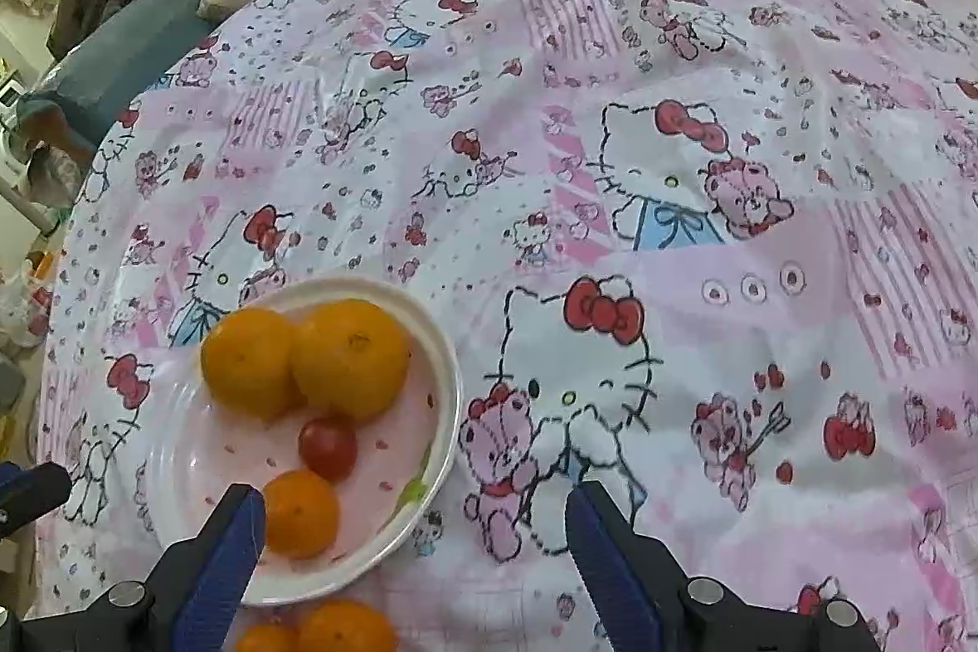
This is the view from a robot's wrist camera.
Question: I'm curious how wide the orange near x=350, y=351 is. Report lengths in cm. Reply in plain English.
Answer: A grasp on the orange near x=350, y=351 requires a jaw opening of about 6.1 cm.

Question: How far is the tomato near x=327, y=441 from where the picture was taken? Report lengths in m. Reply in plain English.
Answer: The range from the camera to the tomato near x=327, y=441 is 0.254 m.

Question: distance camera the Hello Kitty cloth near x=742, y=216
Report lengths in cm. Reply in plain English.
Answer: The Hello Kitty cloth near x=742, y=216 is at a depth of 23.0 cm.

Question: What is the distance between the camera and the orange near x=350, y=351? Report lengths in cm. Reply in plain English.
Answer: In this image, the depth of the orange near x=350, y=351 is roughly 25.0 cm.

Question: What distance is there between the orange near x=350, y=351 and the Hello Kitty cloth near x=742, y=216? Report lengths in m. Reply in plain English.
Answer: The real-world distance between the orange near x=350, y=351 and the Hello Kitty cloth near x=742, y=216 is approximately 0.223 m.

